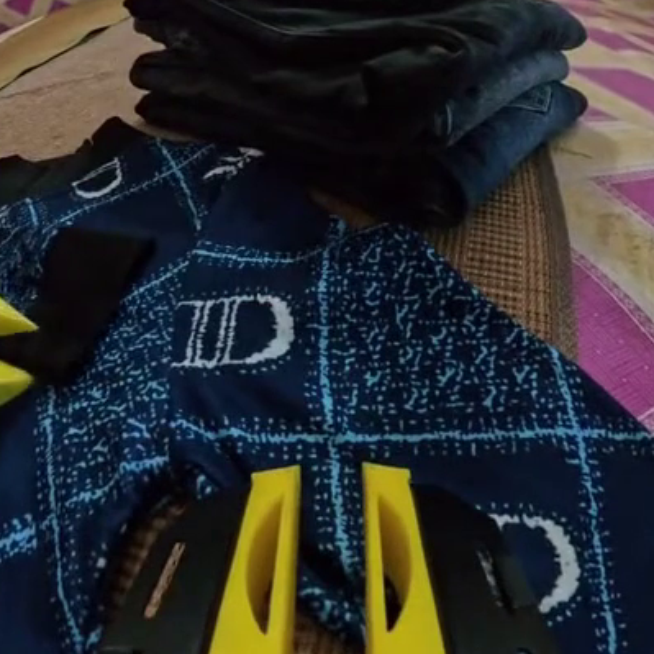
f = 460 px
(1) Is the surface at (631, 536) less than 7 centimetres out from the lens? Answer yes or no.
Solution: No.
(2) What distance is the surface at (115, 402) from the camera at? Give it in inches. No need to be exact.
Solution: About 8 inches.
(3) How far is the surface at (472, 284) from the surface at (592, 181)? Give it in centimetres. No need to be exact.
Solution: About 19 centimetres.
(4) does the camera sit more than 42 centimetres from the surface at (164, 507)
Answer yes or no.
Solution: No.
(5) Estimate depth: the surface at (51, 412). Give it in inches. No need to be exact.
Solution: About 8 inches.
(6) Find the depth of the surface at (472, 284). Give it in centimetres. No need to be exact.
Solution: About 26 centimetres.
